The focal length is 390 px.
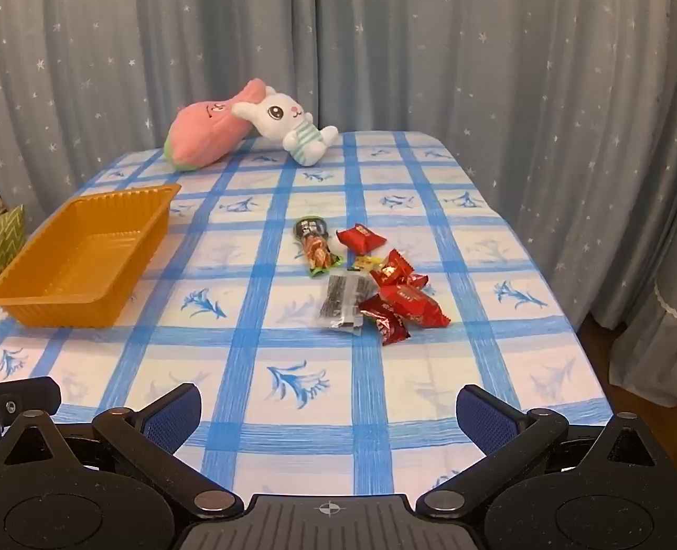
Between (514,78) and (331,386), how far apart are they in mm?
911

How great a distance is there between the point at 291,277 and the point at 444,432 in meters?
0.255

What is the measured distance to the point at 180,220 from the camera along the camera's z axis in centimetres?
58.3

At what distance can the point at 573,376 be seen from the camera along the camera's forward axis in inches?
12.73

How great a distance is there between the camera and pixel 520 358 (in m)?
0.349

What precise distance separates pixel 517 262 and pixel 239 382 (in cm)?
37.0

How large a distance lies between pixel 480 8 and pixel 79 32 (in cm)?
102.6

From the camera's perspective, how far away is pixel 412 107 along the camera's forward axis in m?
0.943

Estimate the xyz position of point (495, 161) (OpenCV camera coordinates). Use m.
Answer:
(0.430, -0.314, 0.988)

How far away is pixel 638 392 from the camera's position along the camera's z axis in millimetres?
1113

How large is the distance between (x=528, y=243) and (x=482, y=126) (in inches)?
19.43

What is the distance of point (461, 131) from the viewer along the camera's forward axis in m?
0.970

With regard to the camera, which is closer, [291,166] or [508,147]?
[291,166]

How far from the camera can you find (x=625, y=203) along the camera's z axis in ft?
3.199

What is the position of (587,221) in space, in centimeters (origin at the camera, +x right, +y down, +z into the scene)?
(80.4, -18.2, 108.0)

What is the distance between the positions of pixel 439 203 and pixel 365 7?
0.515m

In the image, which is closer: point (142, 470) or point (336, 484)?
point (142, 470)

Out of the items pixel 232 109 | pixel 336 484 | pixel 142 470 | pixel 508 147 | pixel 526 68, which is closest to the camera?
pixel 142 470

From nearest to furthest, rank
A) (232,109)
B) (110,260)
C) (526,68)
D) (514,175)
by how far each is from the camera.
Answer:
(110,260) < (232,109) < (526,68) < (514,175)

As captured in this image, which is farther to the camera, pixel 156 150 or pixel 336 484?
pixel 156 150

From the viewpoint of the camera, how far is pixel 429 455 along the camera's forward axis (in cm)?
27.6

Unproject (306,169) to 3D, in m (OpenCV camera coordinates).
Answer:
(-0.060, -0.202, 0.728)

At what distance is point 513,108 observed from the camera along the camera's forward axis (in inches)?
35.52
